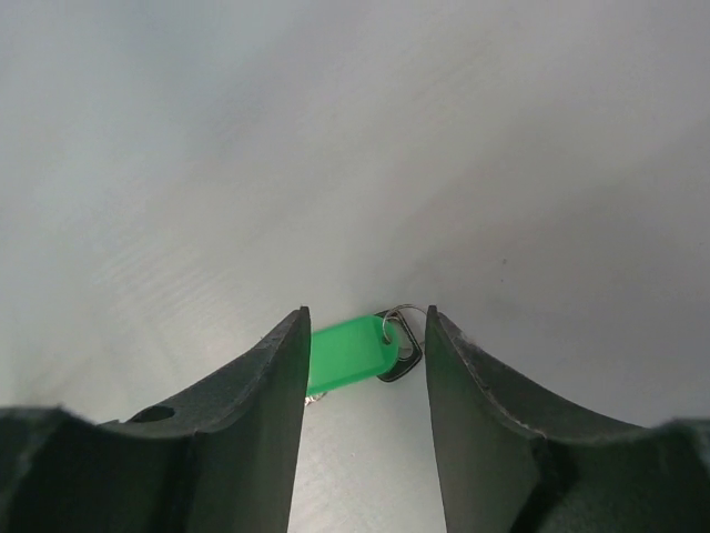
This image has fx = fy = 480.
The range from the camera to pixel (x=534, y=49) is 181mm.
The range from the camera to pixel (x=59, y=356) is 215mm.
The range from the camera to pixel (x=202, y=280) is 202mm.
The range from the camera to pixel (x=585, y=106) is 173mm.
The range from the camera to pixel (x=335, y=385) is 177mm.
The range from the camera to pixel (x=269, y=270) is 195mm.
